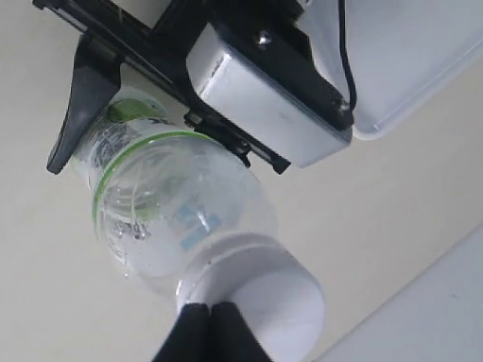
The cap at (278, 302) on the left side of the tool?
no
